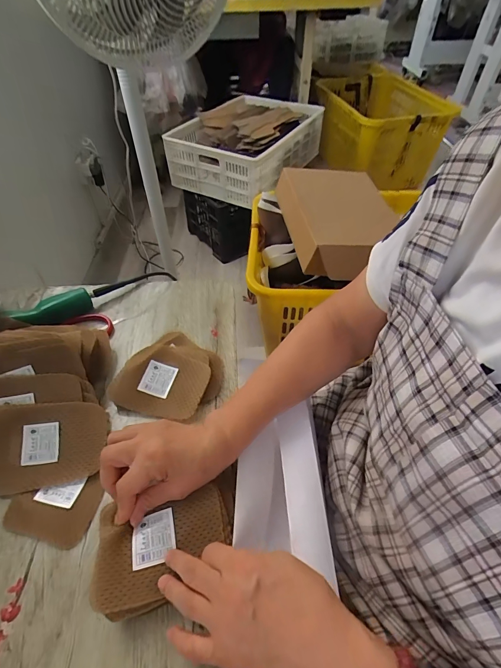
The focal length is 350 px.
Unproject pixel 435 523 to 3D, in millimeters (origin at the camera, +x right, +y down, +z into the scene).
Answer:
(123, 125, 229)

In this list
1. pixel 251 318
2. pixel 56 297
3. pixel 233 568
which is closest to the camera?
pixel 233 568

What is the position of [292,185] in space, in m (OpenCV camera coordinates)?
(0.122, -0.428, 0.997)

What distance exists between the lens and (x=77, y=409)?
1.390ft

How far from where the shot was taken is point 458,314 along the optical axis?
24.1cm

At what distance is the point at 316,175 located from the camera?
3.347ft

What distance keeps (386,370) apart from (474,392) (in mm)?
96

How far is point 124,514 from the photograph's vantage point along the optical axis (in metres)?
0.337

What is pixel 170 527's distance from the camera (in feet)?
1.121

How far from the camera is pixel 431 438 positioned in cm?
23.0

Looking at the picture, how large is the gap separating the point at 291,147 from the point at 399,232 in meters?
1.329

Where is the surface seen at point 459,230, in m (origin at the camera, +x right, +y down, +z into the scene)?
(0.146, -0.072, 0.241)

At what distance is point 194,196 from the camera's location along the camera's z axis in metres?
1.610

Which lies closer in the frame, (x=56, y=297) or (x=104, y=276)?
(x=56, y=297)

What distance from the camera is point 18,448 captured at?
0.409 meters

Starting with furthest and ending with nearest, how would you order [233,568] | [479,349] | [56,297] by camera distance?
[56,297] → [233,568] → [479,349]

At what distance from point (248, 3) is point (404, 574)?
2.268 metres

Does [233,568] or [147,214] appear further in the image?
[147,214]

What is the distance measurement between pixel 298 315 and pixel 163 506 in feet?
2.155

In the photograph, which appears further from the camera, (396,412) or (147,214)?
(147,214)

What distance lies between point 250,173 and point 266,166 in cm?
11.7

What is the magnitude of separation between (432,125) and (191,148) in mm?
1430

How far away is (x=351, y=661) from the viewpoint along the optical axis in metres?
0.226
